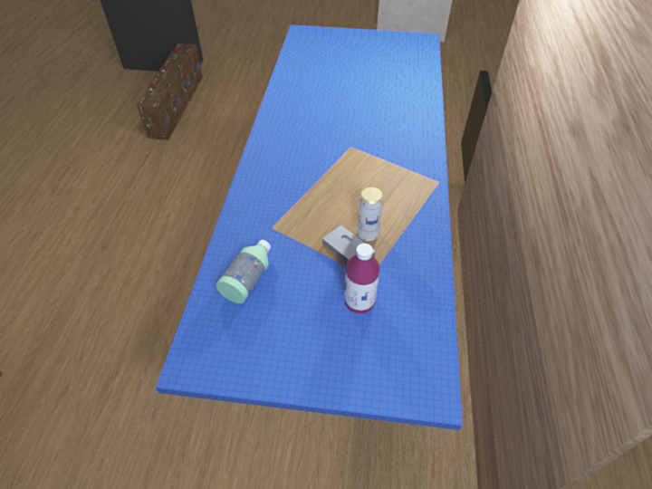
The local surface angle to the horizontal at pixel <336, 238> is 0 degrees.
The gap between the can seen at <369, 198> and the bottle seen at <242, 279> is 21.4 cm.
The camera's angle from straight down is 40 degrees.
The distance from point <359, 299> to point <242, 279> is 24.8 cm.
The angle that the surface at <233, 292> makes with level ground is 90 degrees.
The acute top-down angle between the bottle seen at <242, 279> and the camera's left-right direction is 65 degrees.
